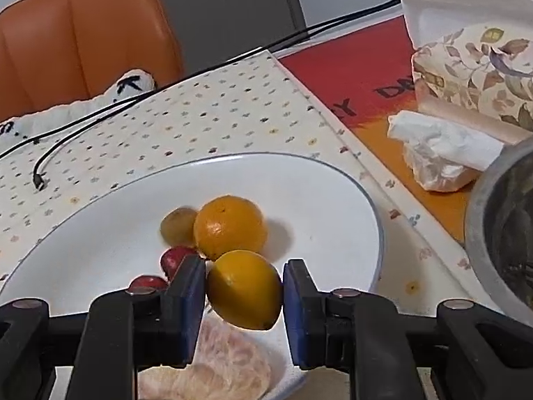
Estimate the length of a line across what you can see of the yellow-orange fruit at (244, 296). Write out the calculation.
True span: about 2.0 cm
Opposite edges: (244, 250), (244, 328)
Apparent span = 328 - 250 = 78 px
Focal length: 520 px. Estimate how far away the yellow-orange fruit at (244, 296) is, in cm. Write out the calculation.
Distance = focal length * true span / apparent span = 520 * 2.0 / 78 = 13.3 cm
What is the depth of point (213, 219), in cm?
27.2
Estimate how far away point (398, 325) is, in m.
0.08
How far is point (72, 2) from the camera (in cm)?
97.1
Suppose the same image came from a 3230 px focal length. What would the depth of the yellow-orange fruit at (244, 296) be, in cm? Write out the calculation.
Distance = focal length * true span / apparent span = 3230 * 2.0 / 78 = 82.8 cm
